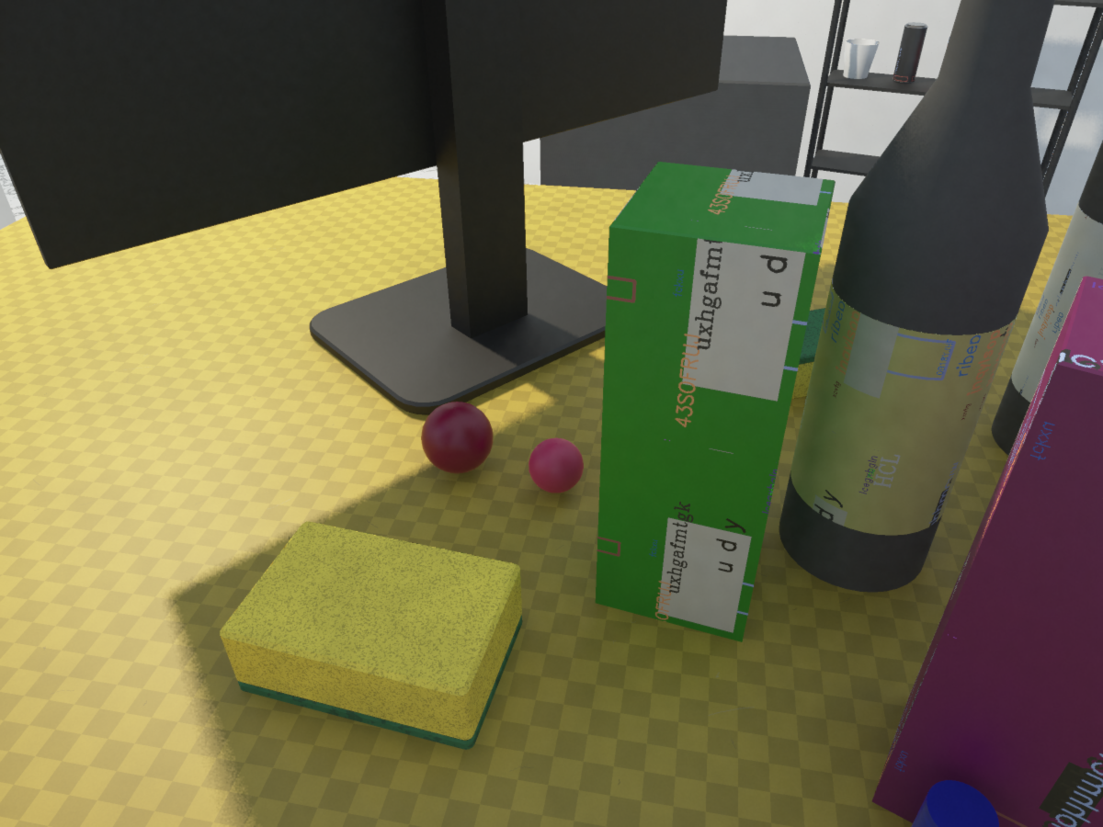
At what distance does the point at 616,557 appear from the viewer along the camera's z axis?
37.9 cm

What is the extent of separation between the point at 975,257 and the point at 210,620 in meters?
0.376

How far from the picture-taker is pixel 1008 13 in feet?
0.900

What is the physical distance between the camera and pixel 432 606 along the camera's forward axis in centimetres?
35.1

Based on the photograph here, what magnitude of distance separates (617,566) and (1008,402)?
0.933ft

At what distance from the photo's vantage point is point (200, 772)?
332 mm

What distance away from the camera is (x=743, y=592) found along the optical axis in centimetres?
36.4

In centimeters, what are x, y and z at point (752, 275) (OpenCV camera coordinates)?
(7.0, -4.8, 27.9)

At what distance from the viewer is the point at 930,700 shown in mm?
276

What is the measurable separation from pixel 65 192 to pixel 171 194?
51 millimetres

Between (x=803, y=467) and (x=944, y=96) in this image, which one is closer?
(x=944, y=96)

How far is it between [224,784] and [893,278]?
0.337 metres

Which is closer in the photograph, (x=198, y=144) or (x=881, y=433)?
(x=881, y=433)

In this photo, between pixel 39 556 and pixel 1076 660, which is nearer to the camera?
pixel 1076 660

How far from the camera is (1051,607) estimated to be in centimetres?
23.3

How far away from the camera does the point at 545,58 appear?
1.847 ft

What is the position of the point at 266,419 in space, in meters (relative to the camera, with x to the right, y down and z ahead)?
(-0.189, 0.004, 0.533)
